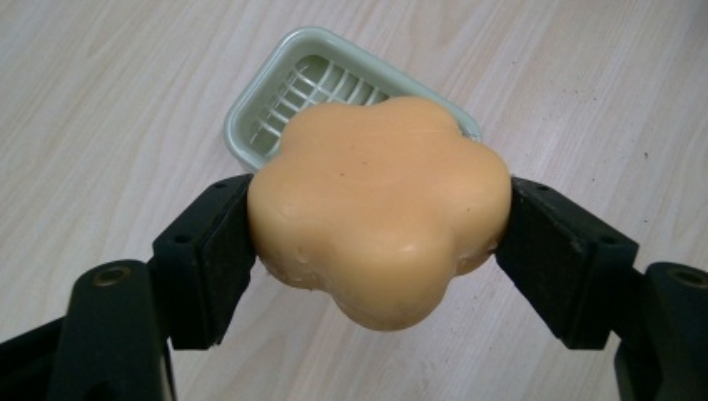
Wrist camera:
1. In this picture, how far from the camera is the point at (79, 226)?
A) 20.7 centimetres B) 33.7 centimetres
A)
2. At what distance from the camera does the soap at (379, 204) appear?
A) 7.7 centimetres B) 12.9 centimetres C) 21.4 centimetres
A)
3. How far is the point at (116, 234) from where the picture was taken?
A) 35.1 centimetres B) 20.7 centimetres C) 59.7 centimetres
B)
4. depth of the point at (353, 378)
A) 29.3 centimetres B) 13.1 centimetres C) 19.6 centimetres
C)
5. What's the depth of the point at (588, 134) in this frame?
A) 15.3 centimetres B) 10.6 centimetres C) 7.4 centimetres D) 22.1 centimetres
D)
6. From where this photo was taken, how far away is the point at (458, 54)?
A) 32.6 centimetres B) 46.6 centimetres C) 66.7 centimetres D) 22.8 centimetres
D)
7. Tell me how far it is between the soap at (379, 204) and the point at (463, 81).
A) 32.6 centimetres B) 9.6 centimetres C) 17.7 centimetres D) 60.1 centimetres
C)
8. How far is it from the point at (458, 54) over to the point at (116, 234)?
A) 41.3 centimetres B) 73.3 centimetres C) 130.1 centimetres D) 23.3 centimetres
D)
